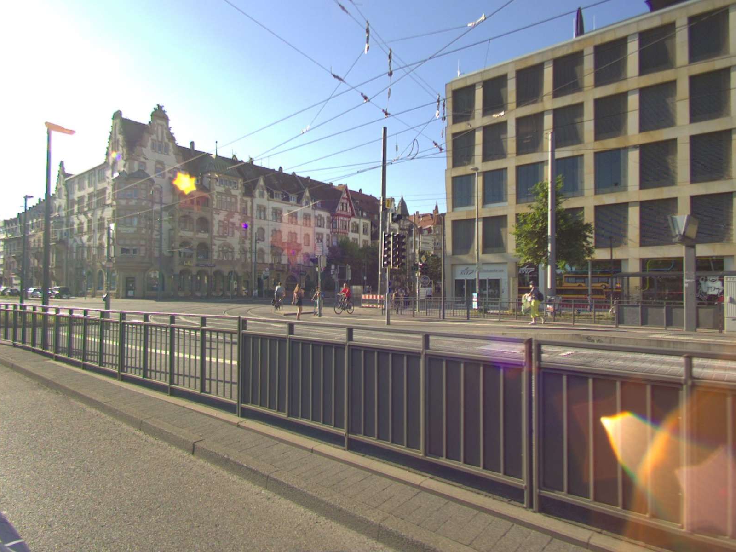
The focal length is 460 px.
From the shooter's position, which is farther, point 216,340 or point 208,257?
point 208,257

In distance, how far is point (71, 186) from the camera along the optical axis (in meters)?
70.6

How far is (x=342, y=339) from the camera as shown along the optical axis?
46.1 ft

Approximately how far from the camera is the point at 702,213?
29.7 m

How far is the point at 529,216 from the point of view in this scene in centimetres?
3014

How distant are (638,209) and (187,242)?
52025 millimetres

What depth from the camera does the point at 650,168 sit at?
31471 millimetres

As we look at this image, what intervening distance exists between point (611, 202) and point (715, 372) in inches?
1041

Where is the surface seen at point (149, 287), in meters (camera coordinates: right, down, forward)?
(-30.40, 1.52, 62.07)

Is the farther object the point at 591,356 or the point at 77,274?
the point at 77,274

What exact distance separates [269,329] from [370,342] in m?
5.61

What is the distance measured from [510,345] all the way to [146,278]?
185 feet

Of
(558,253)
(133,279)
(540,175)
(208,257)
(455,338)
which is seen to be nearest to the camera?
(455,338)

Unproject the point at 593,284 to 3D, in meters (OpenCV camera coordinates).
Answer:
(15.82, 0.58, 33.39)

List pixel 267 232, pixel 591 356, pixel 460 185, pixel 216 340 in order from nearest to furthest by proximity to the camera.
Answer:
1. pixel 591 356
2. pixel 216 340
3. pixel 460 185
4. pixel 267 232

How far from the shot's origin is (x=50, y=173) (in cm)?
913

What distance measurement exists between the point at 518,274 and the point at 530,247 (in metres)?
9.39

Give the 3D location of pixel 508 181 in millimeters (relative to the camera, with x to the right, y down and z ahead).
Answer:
(11082, -7316, 37080)

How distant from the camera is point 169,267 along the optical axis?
6076 centimetres

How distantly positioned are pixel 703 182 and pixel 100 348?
3398 cm

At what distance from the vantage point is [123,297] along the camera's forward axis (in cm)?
5755

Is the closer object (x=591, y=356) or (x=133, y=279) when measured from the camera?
(x=591, y=356)

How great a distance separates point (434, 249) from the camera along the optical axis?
31877mm
